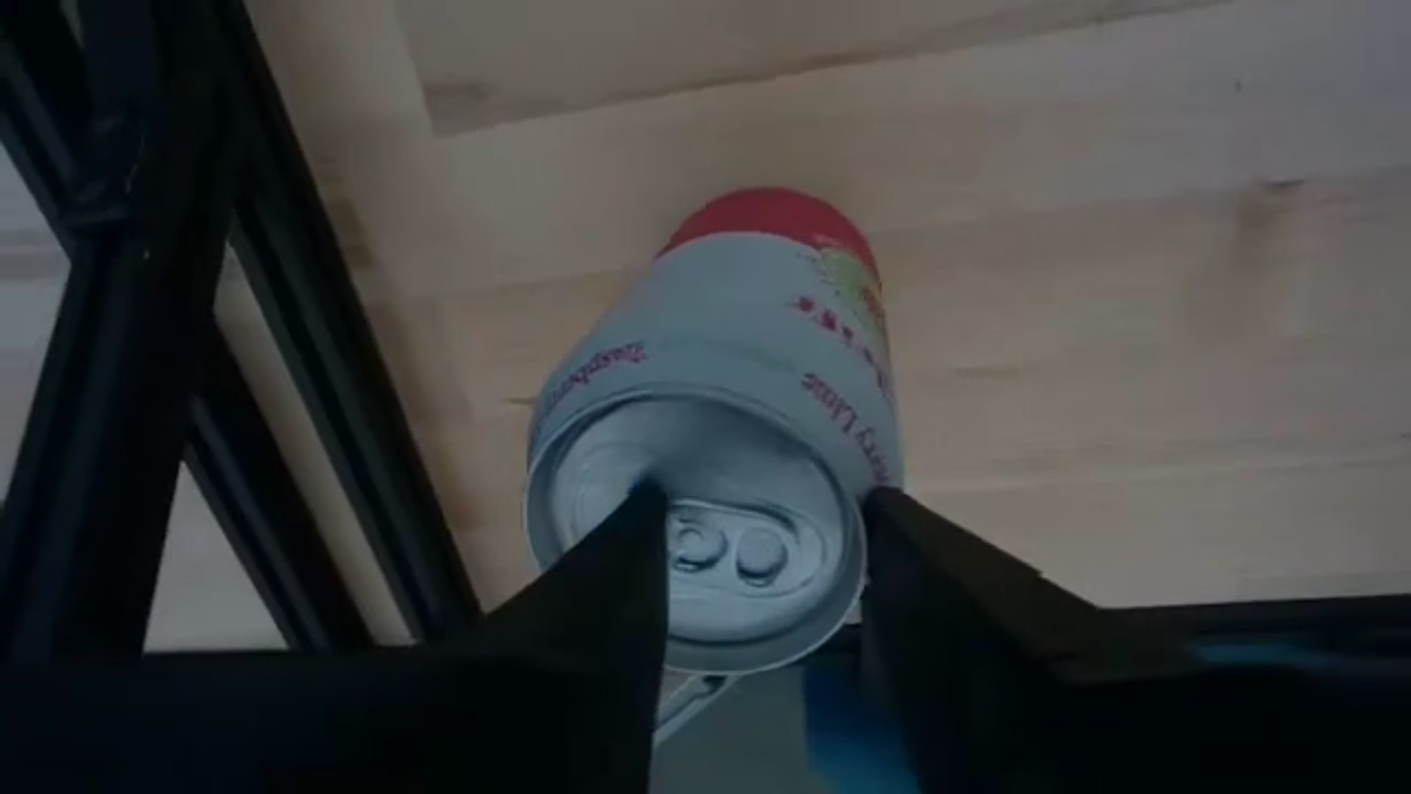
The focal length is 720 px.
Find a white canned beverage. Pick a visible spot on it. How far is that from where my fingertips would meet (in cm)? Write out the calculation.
Where the fingertips would meet: pixel (776, 529), depth ≈ 11.0 cm
White canned beverage: pixel (717, 395), depth ≈ 10.0 cm
Ahead = object depth − fingertip depth = 10.0 − 11.0 = -1.0 cm
Right of the fingertips ≈ -0.9 cm
Down from the fingertips ≈ -2.0 cm
Distance = √(ahead² + right² + down²) = √((-1.0)² + (-0.9)² + (-2.0)²) = 2.4 cm
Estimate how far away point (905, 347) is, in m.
0.212
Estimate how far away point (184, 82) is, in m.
0.173
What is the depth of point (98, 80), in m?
0.163
